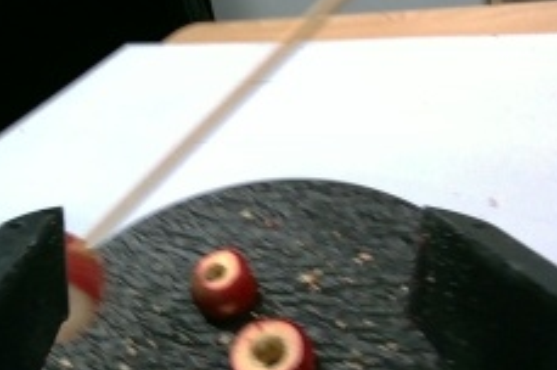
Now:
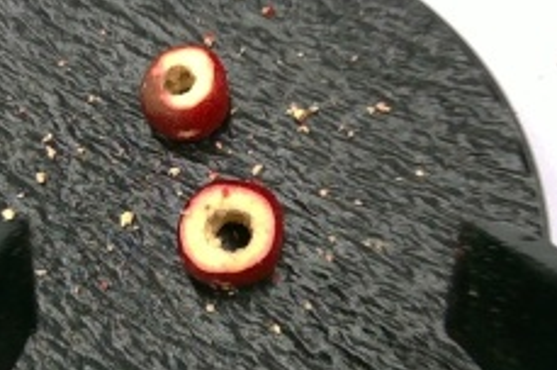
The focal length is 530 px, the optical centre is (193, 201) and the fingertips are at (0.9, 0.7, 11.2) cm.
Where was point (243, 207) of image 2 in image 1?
[274, 333]
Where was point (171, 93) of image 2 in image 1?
[211, 281]
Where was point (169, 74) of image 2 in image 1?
[207, 271]
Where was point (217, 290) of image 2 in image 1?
out of view
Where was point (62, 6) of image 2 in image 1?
[130, 258]
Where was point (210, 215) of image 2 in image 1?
[251, 345]
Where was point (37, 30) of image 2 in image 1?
[116, 278]
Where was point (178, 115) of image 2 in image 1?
[219, 294]
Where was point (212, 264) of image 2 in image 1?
out of view
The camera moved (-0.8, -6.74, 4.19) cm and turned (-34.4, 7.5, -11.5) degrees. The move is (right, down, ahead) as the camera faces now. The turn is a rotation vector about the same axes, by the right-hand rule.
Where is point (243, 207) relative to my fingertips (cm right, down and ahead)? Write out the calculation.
Match in image 1: (274, 333)
Lens distortion: small
Without the rotation = (274, 333) rotated by (34.4, -7.5, 11.5) degrees = (209, 13)
Parallax in y = 13 - 207 = -194 px
Pixels from centre = 13 - 201 = -188 px
Depth = (focal length * move down - pixels from centre * move ahead) / parallax = (530 * (-6.74) - (-188) * 4.19) / (-194) = (-3572.2 - (-787.72)) / (-194) = -2784.48 / (-194) = 14.4 cm
Right of the camera = (x - centre x) * depth / focal length = (243 - 193) * 14.4 / 530 = 1.4 cm
Down from the camera = (y - centre y) * depth / focal length = (207 - 201) * 14.4 / 530 = 0.2 cm
Offset = (right, down, depth) - fingertips = (1.4, 0.2, 14.4) - (0.9, 0.7, 11.2) = (0.5, -0.5, 3.2) cm
Between the fingers? no
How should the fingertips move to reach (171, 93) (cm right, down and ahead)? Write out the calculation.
Match in image 1: (211, 281)
Lens distortion: small
Without the rotation = (211, 281) rotated by (34.4, -7.5, 11.5) degrees = (155, -59)
Parallax in y = -59 - 93 = -152 px
Pixels from centre = -59 - 201 = -260 px
Depth = (focal length * move down - pixels from centre * move ahead) / parallax = (530 * (-6.74) - (-260) * 4.19) / (-152) = (-3572.2 - (-1089.4)) / (-152) = -2482.8 / (-152) = 16.3 cm
Right of the camera = (x - centre x) * depth / focal length = (171 - 193) * 16.3 / 530 = -0.7 cm
Down from the camera = (y - centre y) * depth / focal length = (93 - 201) * 16.3 / 530 = -3.3 cm
Offset = (right, down, depth) - fingertips = (-0.7, -3.3, 16.3) - (0.9, 0.7, 11.2) = (-1.6, -4.0, 5.1) cm
Between the fingers? no
